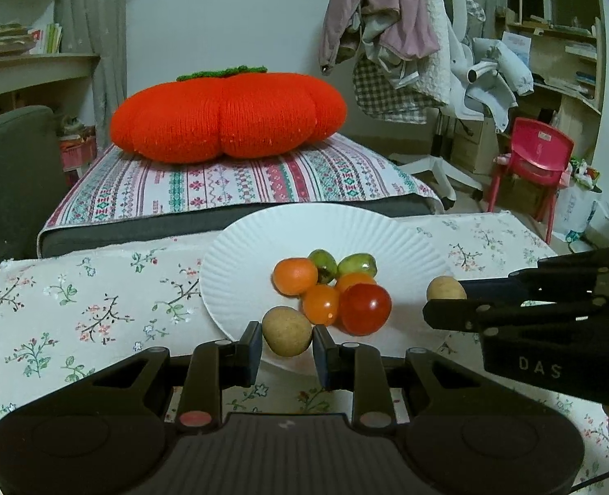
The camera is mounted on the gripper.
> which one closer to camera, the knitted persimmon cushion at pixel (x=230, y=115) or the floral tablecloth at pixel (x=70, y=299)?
the floral tablecloth
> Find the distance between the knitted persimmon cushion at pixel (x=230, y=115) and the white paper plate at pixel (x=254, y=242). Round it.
16 centimeters
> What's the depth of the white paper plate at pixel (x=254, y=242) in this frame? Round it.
29 centimeters
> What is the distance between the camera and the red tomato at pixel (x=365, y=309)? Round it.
21 centimeters
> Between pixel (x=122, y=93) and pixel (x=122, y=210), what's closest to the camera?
pixel (x=122, y=210)
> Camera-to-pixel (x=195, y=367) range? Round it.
8 centimeters
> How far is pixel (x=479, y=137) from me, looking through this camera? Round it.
165 centimeters
